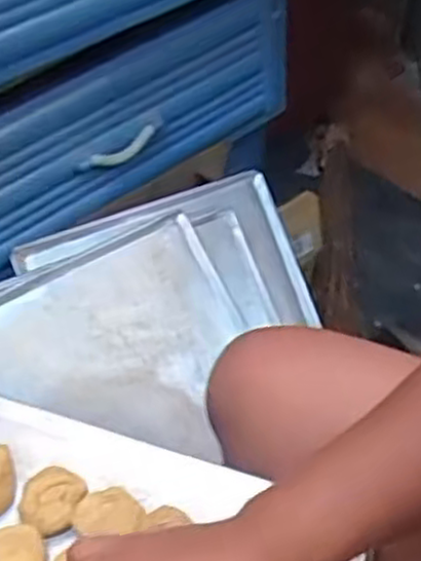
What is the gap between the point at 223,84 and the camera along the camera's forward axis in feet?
3.336

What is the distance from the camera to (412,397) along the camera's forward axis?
41.8 centimetres

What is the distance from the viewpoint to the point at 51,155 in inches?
36.06

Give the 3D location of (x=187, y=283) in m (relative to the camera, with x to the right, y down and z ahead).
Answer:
(-0.030, 0.006, 0.945)

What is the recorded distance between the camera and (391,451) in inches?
15.81

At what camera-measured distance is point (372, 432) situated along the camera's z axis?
41.3cm

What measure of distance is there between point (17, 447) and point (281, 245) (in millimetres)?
535

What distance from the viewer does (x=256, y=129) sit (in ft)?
3.667

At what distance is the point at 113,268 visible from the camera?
90.8 cm

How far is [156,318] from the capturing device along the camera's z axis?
92.3 cm

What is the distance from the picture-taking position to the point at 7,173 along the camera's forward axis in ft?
2.909

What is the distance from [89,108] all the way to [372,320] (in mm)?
520

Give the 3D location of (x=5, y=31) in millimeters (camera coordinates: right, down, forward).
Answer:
(-201, -239, 772)

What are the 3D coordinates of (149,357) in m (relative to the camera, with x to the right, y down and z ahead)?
(-0.073, 0.091, 0.893)

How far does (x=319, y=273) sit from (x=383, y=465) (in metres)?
0.765
